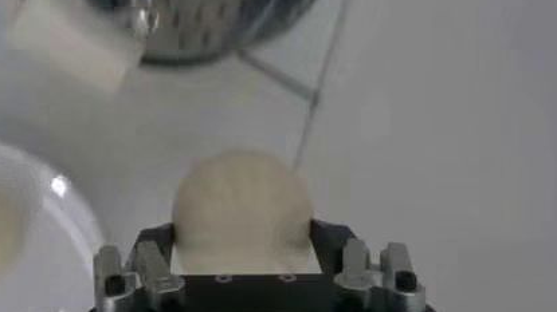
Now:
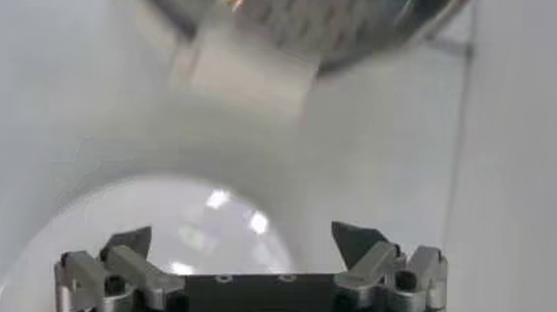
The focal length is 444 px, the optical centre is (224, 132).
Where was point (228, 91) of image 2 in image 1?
[49, 49]
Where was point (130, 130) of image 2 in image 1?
out of view
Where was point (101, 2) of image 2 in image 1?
out of view
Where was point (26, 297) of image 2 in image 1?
out of view
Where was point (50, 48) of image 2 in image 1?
out of view
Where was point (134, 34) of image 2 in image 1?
out of view
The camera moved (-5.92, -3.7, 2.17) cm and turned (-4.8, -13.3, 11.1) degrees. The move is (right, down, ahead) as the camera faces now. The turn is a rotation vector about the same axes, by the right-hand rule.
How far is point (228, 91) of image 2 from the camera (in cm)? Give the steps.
Match in image 1: (49, 49)
Lens distortion: small
Corrected for the turn = (49, 49) rotated by (4.8, 13.3, -11.1) degrees = (142, 41)
Disparity in x = 142 − 228 = -86 px
Pixels from centre = 142 − 224 = -82 px
Depth = (focal length × move right − pixels from centre × move ahead) / disparity = (444 × (-5.92) − (-82) × 2.17) / (-86) = (-2628.48 − (-177.94)) / (-86) = -2450.54 / (-86) = 28.5 cm
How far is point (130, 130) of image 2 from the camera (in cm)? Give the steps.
Match in image 1: out of view, so can't triangulate
Depth by eye ≈ 45.5 cm
